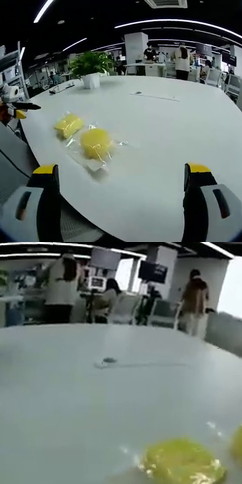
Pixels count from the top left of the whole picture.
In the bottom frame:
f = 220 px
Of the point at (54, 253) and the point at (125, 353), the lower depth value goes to the point at (125, 353).
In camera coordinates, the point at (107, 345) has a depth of 787 mm.
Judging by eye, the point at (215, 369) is 707 mm from the camera.
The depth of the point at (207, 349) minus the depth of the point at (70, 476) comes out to 739 mm.
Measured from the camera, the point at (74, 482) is 227 mm away.
